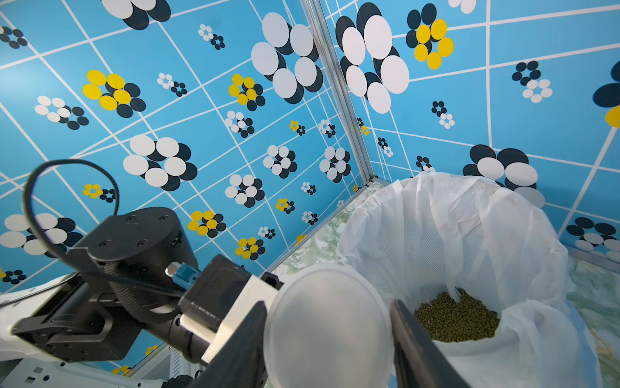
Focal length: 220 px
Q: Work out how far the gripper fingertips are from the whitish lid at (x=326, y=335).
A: 11 mm.
